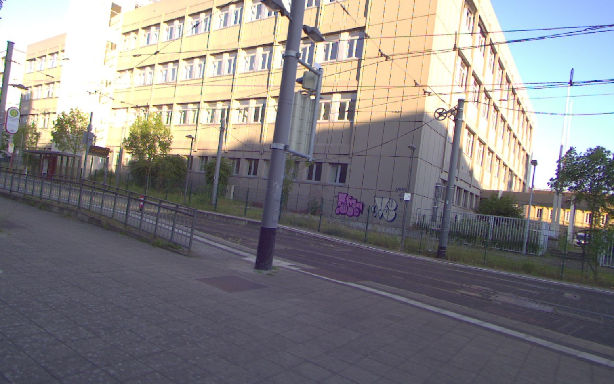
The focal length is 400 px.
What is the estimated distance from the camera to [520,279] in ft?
43.6

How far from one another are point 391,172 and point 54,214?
20.6 meters

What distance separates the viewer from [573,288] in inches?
504

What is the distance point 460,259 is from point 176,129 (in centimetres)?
3303

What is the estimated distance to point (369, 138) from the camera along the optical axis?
94.6ft

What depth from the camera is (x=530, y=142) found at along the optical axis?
229 feet

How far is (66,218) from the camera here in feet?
39.0

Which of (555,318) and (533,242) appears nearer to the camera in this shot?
(555,318)

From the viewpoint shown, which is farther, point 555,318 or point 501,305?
point 501,305

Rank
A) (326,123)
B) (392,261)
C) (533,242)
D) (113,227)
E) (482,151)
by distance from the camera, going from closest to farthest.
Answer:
(113,227) → (392,261) → (533,242) → (326,123) → (482,151)

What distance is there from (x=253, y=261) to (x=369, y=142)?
21.2 metres

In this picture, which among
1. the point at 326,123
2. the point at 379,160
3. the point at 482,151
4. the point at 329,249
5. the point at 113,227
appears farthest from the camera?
the point at 482,151

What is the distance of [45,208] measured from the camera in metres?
13.1

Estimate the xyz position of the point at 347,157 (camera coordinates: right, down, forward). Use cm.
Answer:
(295, -249, 2978)

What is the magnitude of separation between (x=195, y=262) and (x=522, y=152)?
226 feet

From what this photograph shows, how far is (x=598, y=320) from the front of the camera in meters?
7.77

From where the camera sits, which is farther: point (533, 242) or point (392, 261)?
point (533, 242)

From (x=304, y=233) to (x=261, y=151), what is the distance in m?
17.5

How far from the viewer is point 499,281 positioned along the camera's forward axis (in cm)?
1178

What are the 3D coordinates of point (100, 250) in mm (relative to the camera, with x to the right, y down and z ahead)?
(-4257, 1156, 7995)

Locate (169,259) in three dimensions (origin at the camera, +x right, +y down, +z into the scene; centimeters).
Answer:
(-281, 133, 796)

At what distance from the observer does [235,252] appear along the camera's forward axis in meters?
9.85

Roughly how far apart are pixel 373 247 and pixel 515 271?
18.1ft
